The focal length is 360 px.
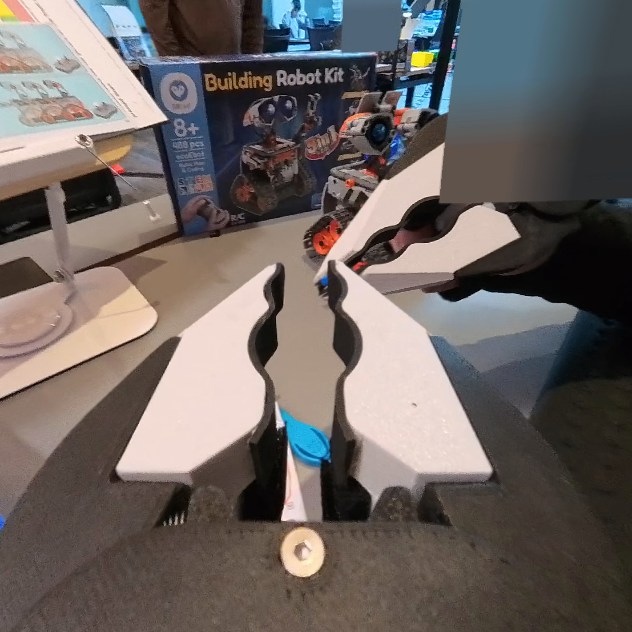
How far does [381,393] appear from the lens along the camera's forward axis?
0.260ft

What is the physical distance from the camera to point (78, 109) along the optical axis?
325 millimetres

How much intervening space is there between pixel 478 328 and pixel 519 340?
0.041 m

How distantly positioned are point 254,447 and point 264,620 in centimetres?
2.9

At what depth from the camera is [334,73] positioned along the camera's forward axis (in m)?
0.494

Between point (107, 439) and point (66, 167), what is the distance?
13.33 inches

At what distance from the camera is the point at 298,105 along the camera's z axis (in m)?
0.498

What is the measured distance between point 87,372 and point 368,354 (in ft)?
1.103

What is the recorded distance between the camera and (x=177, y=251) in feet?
1.667

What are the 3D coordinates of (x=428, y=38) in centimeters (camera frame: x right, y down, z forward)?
(121.8, -301.9, 383.6)

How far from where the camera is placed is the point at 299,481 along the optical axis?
260 mm

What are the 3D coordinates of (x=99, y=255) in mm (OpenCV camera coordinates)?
(-306, -86, 495)

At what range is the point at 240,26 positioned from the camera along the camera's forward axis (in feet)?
4.577

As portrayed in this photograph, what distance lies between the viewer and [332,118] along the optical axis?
1.745 ft

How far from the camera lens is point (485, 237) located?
180 millimetres

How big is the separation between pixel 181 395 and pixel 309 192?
1.850ft

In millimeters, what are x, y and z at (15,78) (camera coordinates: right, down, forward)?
(-260, -205, 296)
